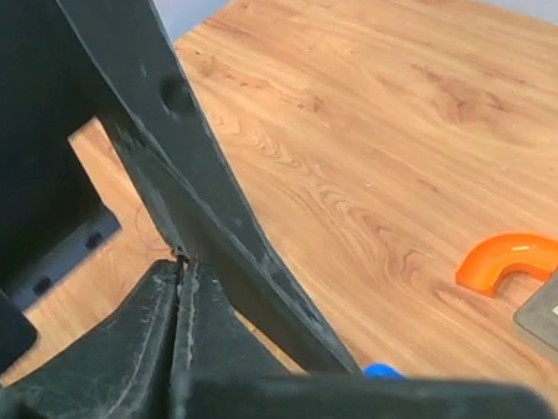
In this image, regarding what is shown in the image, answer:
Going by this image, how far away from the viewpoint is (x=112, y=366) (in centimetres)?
8.2

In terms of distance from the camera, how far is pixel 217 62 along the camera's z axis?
33.75 inches

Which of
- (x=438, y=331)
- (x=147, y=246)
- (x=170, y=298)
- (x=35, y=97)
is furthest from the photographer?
(x=147, y=246)

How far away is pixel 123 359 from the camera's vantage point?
85mm

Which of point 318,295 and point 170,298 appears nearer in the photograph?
point 170,298

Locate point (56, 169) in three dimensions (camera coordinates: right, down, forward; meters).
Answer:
(-0.061, -0.011, 0.166)

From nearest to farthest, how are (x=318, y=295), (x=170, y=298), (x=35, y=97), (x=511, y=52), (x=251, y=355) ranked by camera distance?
(x=251, y=355), (x=170, y=298), (x=35, y=97), (x=318, y=295), (x=511, y=52)

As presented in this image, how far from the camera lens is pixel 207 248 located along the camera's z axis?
148mm

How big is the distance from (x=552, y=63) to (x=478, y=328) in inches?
12.90

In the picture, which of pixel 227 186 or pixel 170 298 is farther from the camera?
pixel 227 186

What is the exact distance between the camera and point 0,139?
5.34 inches

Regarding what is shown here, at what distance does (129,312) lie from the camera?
0.345 ft

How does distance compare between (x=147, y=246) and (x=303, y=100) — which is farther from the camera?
(x=303, y=100)

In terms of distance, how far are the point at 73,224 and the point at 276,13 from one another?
2.544 ft

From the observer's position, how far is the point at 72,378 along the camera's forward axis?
0.076 meters

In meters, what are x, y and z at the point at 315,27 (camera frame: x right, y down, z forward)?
(0.046, -0.245, 0.851)

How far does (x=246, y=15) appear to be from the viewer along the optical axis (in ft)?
2.998

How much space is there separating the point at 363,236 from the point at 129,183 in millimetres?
293

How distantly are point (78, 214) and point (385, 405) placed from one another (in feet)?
0.519

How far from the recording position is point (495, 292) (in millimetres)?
548

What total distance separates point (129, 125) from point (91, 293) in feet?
1.807

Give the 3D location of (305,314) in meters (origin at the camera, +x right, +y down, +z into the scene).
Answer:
(0.005, 0.023, 0.142)

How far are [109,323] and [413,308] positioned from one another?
0.482m
